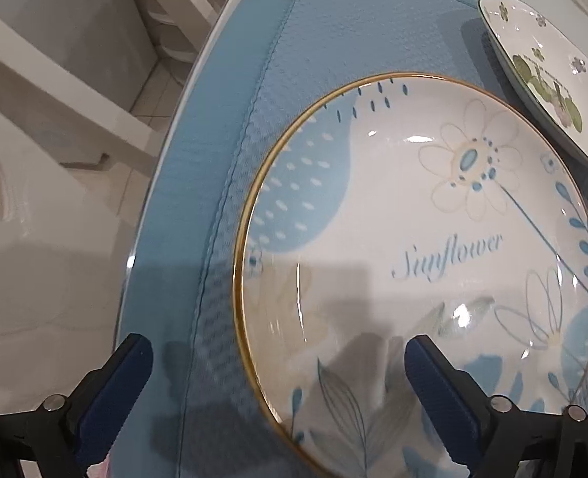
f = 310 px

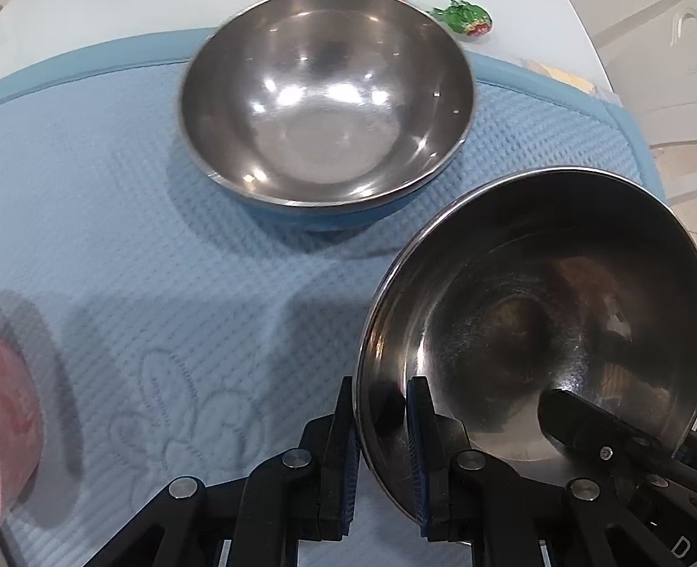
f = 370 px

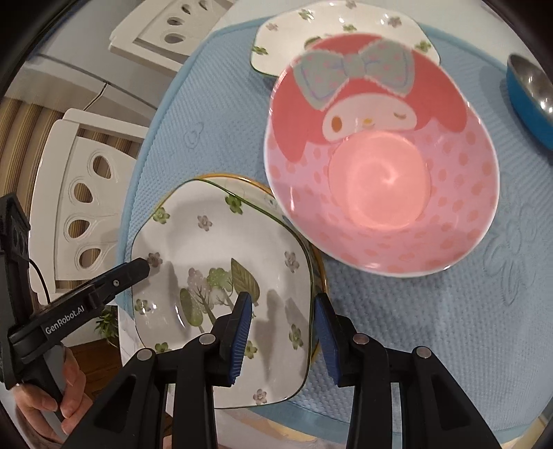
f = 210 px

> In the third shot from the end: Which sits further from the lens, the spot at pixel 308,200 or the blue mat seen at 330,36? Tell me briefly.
I'd go with the blue mat seen at 330,36.
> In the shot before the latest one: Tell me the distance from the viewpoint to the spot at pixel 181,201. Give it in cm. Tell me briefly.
The depth is 16.0 centimeters.
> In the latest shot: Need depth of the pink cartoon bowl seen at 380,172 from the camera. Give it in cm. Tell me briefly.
It's about 11.4 centimeters away.
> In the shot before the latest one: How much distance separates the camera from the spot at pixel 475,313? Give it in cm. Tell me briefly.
I'd estimate 12.7 centimeters.
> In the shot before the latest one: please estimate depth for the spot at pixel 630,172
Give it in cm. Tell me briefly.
That's 18.1 centimeters.
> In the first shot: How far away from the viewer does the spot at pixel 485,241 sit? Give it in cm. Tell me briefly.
Around 12.2 centimeters.
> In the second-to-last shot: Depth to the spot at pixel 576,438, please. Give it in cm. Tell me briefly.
About 10.6 centimeters from the camera.
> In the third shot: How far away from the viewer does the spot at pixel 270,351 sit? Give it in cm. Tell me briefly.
I'd estimate 13.4 centimeters.
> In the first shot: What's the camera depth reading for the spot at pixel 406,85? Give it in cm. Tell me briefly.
11.9 centimeters from the camera.
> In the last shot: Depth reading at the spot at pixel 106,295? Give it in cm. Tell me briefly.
Estimated at 9.7 centimeters.
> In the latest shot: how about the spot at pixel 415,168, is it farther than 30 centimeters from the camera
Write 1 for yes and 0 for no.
0
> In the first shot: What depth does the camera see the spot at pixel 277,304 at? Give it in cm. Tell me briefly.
I'd estimate 10.9 centimeters.
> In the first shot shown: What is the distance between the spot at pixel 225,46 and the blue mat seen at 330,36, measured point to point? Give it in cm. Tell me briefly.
I'd say 6.1 centimeters.
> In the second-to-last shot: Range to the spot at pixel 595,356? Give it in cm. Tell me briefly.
Its depth is about 12.0 centimeters.
